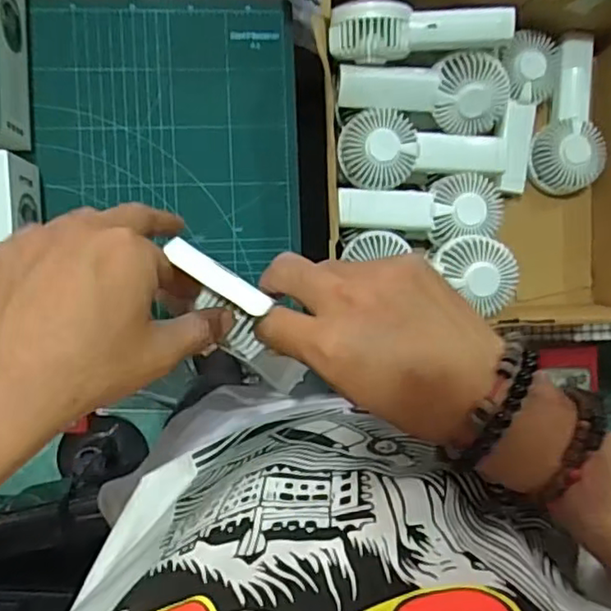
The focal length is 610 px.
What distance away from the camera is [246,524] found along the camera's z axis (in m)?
0.272

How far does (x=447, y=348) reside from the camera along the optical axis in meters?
0.284

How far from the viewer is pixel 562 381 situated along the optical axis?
2.020 ft

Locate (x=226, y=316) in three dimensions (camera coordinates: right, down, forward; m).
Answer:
(-0.045, 0.006, 0.348)

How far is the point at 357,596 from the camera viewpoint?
0.232 m

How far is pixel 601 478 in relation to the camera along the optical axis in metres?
0.276

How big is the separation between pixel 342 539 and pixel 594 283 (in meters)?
0.440

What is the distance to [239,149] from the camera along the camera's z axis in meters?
0.548

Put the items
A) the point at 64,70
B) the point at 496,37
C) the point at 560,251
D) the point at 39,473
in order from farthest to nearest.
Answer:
the point at 39,473 → the point at 560,251 → the point at 64,70 → the point at 496,37

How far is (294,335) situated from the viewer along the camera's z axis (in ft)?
0.956

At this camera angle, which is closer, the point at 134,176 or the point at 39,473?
the point at 134,176

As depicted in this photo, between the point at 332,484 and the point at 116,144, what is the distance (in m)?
0.378

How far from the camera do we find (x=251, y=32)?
0.546 m

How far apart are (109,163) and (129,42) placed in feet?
0.352

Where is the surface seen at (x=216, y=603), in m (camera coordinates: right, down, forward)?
(-0.033, 0.109, 0.220)

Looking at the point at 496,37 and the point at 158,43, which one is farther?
the point at 158,43

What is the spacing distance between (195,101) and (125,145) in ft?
0.240

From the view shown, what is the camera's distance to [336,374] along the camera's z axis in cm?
27.9

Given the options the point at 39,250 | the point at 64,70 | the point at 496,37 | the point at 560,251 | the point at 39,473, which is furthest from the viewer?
the point at 39,473

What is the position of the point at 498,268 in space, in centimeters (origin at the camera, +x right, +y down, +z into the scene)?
(14.8, -2.9, 46.4)

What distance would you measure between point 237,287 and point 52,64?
0.338 metres

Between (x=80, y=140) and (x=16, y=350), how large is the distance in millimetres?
338

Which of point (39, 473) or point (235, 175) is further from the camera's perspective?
point (39, 473)
